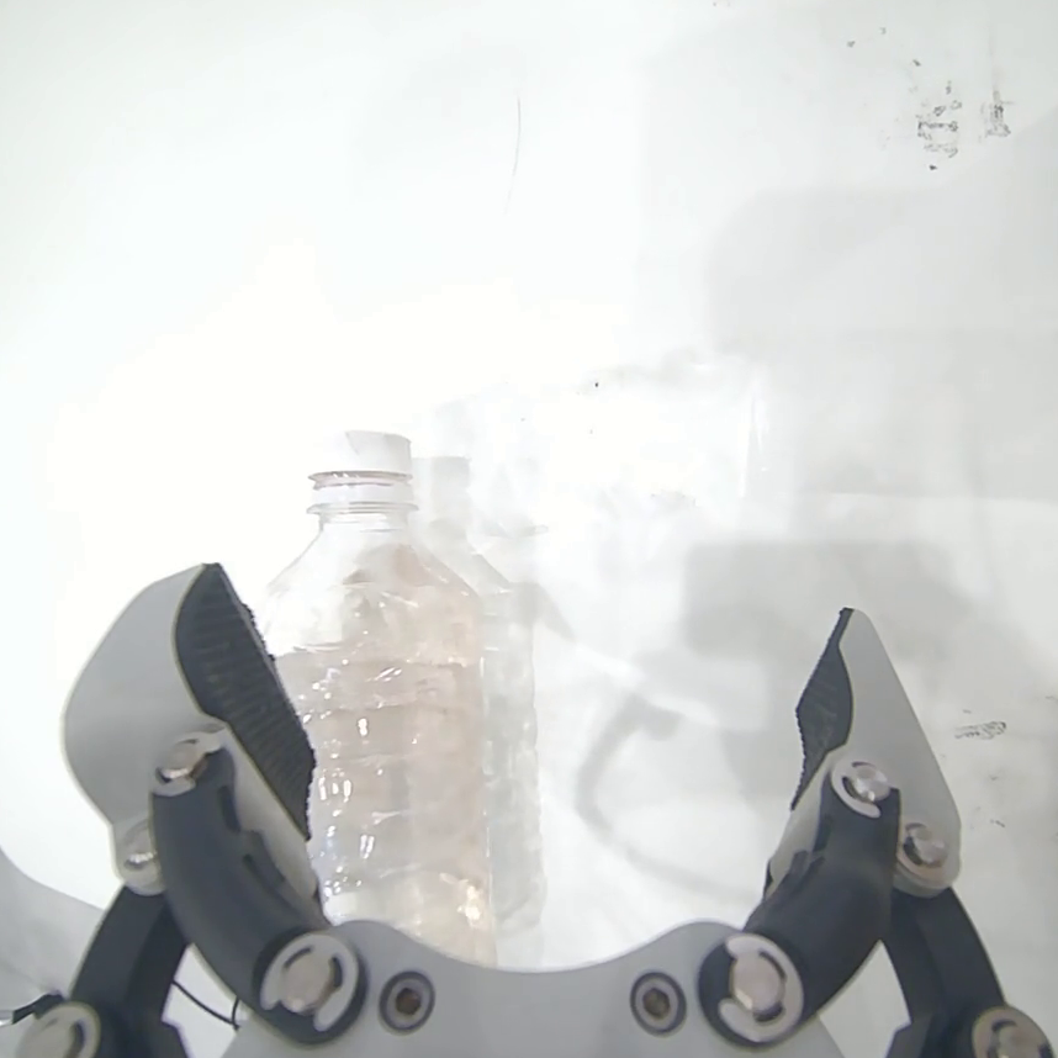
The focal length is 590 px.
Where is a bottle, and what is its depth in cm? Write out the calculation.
Pixel: (446, 501)
Edges: (457, 459), (539, 915)
Span in the image = √((539 - 457)² + (915 - 459)²) = 463 px
True span ≈ 16.2 cm
Distance from the camera = focal length · true span / span in the image = 590 · 16.2 / 463 = 20.6 cm
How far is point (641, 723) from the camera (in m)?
0.19
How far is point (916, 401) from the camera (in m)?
0.16
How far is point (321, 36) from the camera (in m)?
0.20
